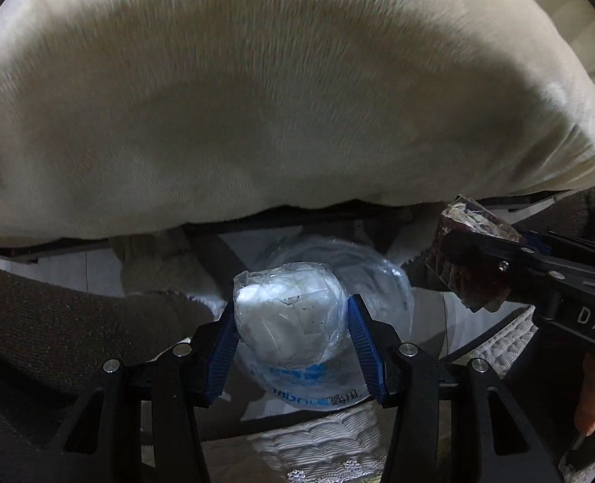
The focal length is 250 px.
Prompt: What's the distance to pixel 175,246 from the camera position?
Response: From the lens, pixel 175,246 is about 0.316 m away.

Prompt: Checking: how far is pixel 119,161 from my camera right now?
Response: From the viewpoint of this photo, pixel 119,161 is 0.081 m away.

Prompt: How much farther than pixel 388,368 is pixel 354,443 from the camera?
Response: The additional distance from the camera to pixel 354,443, beyond pixel 388,368, is 0.172 m.

Prompt: Is pixel 307,283 nearer than 0.19 m to the camera or not?
Response: Yes.

Prompt: For this image, determine the depth of pixel 151,276.
Response: The distance from the camera to pixel 151,276 is 0.271 m.

Prompt: What is the distance between pixel 119,161 and pixel 388,368, measured point to point?
Response: In the real scene, pixel 119,161 and pixel 388,368 are separated by 0.127 m, point to point.

